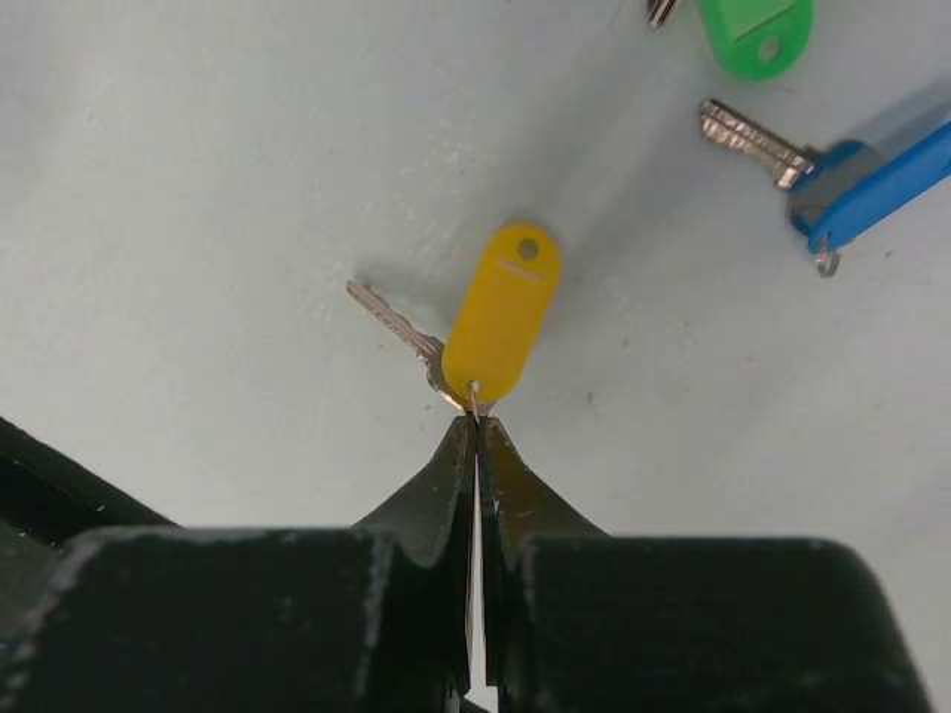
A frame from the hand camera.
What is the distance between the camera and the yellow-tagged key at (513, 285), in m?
0.150

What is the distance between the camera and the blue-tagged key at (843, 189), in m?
0.138

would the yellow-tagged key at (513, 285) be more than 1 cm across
yes

